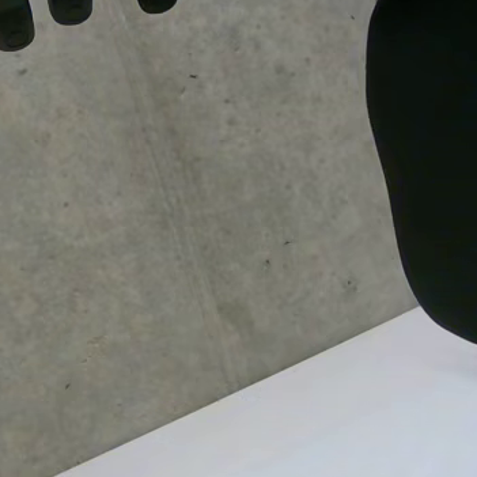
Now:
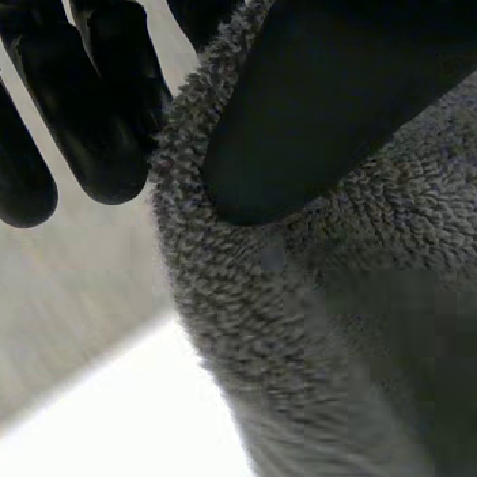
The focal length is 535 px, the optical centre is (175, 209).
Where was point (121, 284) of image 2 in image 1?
[48, 425]
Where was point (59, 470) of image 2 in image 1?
out of view
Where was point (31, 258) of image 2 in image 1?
out of view
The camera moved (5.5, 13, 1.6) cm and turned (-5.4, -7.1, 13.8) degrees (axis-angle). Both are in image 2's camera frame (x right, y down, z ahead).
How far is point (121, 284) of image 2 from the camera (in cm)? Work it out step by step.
Same point in image 1: (48, 425)
Lens distortion: small
Without the rotation = (48, 425) rotated by (5.4, 7.1, -13.8) degrees = (165, 381)
Disparity in y = 381 - 284 = 97 px
Pixels from centre = 381 - 209 = 172 px
Depth = (focal length * move down - pixels from centre * move ahead) / disparity = (535 * 13 - 172 * 1.6) / 97 = (6955 - 275.2) / 97 = 6679.8 / 97 = 68.9 cm
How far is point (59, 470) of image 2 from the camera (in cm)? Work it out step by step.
Same point in image 1: out of view, so can't triangulate
Depth ~ 48.6 cm
